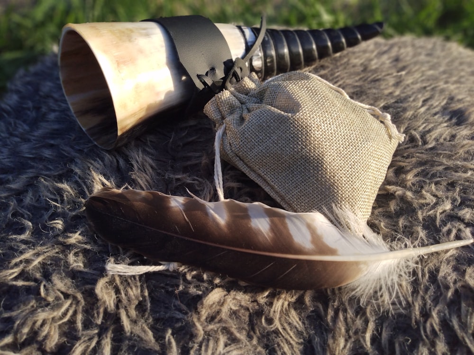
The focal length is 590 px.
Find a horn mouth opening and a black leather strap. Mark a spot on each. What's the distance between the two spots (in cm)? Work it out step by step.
Horn mouth opening: pixel (87, 89), depth ≈ 39.5 cm
Black leather strap: pixel (199, 52), depth ≈ 36.5 cm
Gap across the image ≈ 7.9 cm
Depth gap = 39.5 − 36.5 = 3.0 cm
Straight-line distance = √(gap across the image² + depth gap²) = √(7.9² + 3.0²) = 8.5 cm
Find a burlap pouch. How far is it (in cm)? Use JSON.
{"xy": [305, 141], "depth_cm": 33.2}
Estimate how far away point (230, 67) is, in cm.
37.6
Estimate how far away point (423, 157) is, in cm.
36.5
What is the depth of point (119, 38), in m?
0.350
